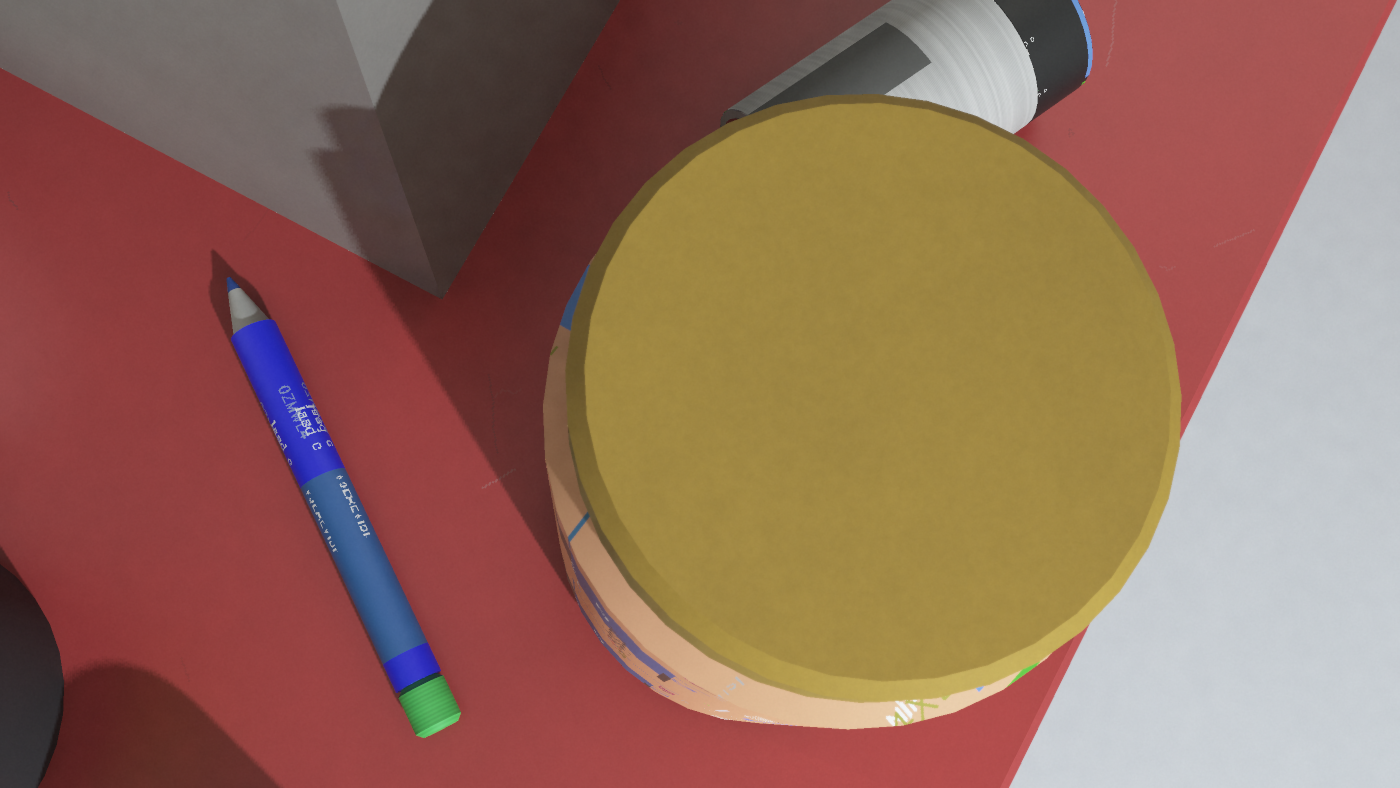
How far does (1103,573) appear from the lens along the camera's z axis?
0.475ft

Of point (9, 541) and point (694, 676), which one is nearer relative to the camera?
point (694, 676)

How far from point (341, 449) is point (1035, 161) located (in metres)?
0.145

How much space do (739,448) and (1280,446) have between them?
881mm

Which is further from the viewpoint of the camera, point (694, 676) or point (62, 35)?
point (62, 35)

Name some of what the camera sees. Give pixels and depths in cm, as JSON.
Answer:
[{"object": "jar", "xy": [856, 416], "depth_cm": 14.6}]

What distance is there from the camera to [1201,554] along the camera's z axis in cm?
91.8

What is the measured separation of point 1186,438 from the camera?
93.4 cm

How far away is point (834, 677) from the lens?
5.53 inches

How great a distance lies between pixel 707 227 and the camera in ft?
0.491

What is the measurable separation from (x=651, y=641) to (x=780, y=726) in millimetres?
96

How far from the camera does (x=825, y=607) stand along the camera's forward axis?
0.465 ft

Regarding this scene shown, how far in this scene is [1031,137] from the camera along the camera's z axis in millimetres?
277

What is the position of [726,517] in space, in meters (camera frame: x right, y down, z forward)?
(0.003, 0.013, 0.143)

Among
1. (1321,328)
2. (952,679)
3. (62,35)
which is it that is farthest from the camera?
(1321,328)

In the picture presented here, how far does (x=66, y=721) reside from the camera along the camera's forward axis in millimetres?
239

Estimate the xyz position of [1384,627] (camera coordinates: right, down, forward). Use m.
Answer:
(0.446, 0.152, 0.916)

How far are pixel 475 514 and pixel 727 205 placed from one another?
0.118 metres
